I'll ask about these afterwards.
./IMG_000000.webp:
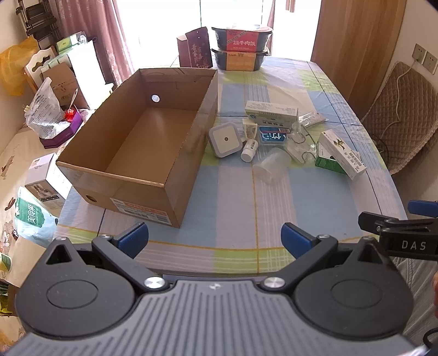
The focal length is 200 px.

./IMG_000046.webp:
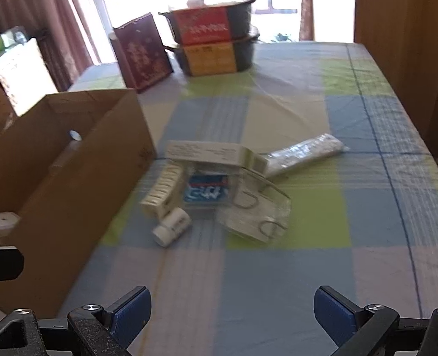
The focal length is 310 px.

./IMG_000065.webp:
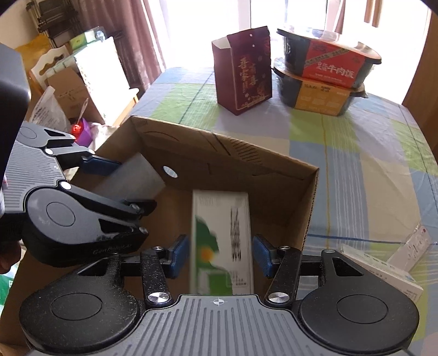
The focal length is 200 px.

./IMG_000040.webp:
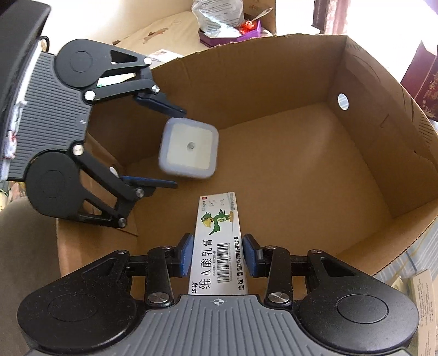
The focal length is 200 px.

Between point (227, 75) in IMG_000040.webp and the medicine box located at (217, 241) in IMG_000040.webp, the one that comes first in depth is the medicine box located at (217, 241) in IMG_000040.webp.
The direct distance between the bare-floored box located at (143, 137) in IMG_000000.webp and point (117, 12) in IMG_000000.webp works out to 148 centimeters.
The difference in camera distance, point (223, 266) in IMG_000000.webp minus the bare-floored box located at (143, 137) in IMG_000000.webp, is -17 centimeters.
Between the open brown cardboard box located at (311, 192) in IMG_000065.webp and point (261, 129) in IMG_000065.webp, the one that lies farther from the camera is point (261, 129) in IMG_000065.webp.
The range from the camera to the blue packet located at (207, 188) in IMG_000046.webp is 40 centimeters.
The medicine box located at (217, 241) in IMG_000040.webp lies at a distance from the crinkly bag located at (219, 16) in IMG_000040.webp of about 103 centimeters.
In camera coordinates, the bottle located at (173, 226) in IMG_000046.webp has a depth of 38 centimeters.
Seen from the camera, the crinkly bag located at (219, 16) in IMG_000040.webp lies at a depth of 71 centimeters.
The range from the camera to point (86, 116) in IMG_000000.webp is 98 centimeters.
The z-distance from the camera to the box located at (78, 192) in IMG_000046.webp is 35 centimeters.
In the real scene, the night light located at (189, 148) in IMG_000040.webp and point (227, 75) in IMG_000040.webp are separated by 8 centimeters, point to point.
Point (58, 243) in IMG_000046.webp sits 33 centimeters from the camera.
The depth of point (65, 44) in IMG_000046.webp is 151 centimeters.
